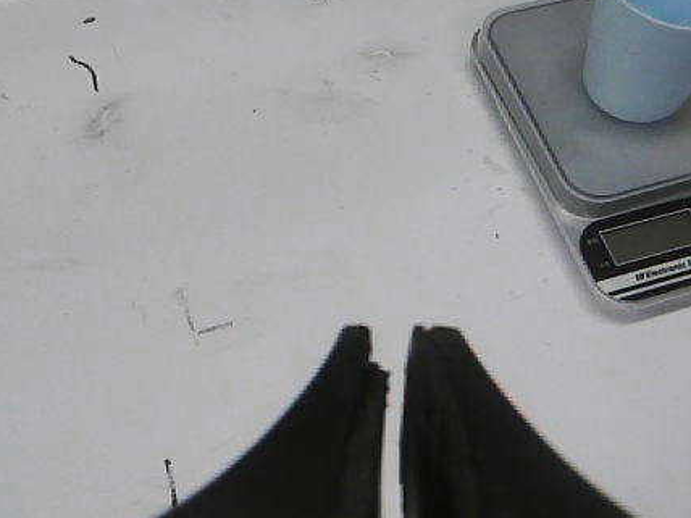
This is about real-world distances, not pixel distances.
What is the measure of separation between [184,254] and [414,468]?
33.5 centimetres

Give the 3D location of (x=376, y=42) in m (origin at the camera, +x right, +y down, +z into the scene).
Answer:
(0.020, -0.139, 0.501)

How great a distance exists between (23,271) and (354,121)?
0.20 metres

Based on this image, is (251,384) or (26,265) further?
(26,265)

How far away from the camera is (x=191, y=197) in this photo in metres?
0.44

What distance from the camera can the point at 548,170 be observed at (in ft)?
1.36

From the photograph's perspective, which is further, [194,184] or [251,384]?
[194,184]

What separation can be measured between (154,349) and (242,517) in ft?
1.12

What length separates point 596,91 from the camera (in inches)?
16.31

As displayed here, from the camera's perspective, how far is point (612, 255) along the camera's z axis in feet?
1.31

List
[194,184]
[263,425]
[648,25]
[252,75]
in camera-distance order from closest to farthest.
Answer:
[648,25] → [263,425] → [194,184] → [252,75]

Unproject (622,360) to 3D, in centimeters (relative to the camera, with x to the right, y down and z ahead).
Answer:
(13.9, 5.1, 39.3)

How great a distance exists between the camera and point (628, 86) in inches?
15.38

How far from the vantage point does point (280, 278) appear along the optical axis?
0.42m

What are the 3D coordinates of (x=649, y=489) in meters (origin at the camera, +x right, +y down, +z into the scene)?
(0.139, 0.105, 0.362)

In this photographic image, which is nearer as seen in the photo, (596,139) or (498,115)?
(596,139)

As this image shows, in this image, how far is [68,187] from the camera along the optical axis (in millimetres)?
448

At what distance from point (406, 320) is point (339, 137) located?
12.3 centimetres

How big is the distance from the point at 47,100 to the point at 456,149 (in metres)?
0.24

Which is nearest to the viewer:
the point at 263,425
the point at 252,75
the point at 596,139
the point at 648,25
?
the point at 648,25

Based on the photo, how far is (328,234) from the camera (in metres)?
0.43

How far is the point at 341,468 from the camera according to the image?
3.17 inches

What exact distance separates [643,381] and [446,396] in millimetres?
322
